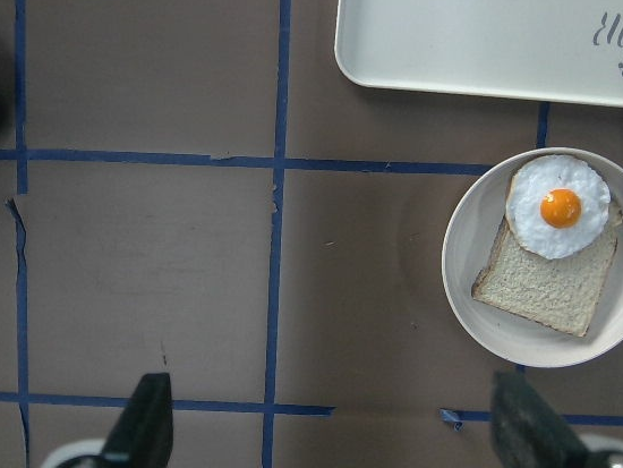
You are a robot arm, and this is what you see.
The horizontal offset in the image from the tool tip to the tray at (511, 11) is 18.7 cm right.
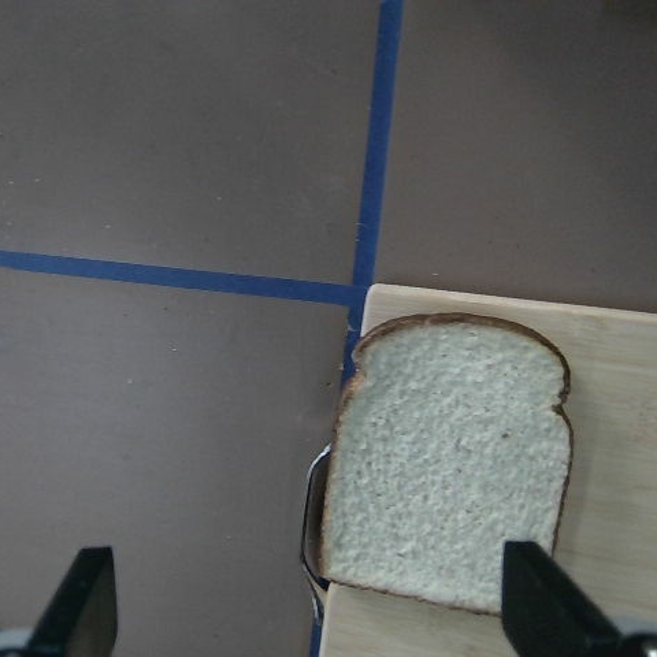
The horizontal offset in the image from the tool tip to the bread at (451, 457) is 7.4 cm right.
